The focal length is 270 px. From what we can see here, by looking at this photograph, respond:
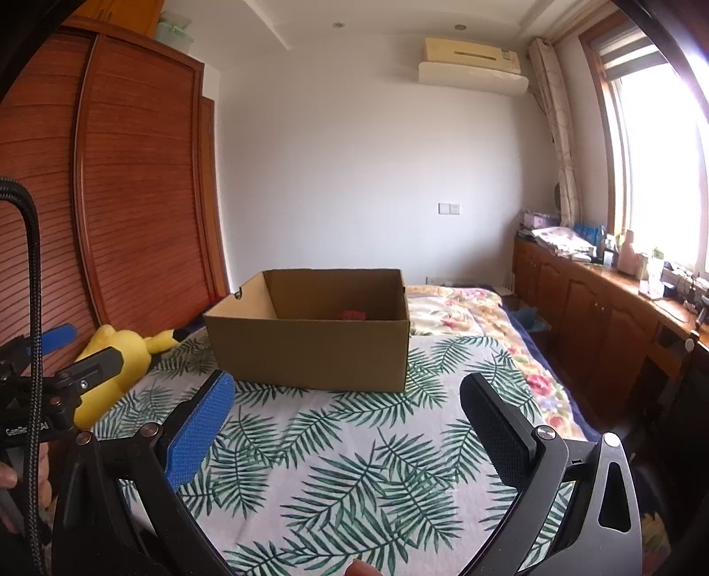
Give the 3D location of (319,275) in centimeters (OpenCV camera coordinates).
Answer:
(-5.6, -3.7, 56.8)

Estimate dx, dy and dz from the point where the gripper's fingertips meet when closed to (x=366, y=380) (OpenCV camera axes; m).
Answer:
(0.027, 0.089, 0.248)

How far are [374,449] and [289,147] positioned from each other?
2.18 meters

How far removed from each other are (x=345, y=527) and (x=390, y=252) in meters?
2.06

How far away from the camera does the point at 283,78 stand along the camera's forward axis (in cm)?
170.6

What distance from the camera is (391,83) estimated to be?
1.64 m

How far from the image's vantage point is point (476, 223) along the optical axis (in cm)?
194.6

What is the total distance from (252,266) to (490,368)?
2.25 m

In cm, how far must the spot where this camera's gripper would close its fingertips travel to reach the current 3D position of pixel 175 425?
8.4

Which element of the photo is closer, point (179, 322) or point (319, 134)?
point (179, 322)

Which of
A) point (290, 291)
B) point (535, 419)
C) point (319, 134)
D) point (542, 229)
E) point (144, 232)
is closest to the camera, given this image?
point (535, 419)

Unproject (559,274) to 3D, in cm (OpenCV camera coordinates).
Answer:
(129.2, -11.4, 129.4)

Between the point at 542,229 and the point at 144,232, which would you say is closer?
the point at 144,232

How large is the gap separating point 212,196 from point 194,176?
101.3 cm

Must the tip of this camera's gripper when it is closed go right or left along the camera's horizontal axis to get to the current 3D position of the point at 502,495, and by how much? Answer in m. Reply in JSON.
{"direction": "right", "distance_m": 0.164}

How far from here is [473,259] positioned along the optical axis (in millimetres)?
2053

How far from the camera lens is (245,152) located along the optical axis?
197.7cm

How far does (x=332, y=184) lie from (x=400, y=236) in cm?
67.0

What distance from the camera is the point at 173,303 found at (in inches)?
40.89

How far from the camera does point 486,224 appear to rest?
1.93m

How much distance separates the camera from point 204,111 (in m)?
1.68

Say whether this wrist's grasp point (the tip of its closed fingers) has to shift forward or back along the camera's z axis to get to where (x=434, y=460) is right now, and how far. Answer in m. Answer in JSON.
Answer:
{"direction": "forward", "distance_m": 0.131}

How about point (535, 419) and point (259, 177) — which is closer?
point (535, 419)

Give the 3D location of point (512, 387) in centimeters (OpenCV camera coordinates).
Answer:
(25.9, 14.8, 35.2)

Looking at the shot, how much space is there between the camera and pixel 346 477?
250 mm

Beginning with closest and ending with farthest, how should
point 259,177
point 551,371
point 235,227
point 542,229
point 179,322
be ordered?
point 551,371 < point 179,322 < point 542,229 < point 259,177 < point 235,227

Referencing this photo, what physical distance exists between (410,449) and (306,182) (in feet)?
6.80
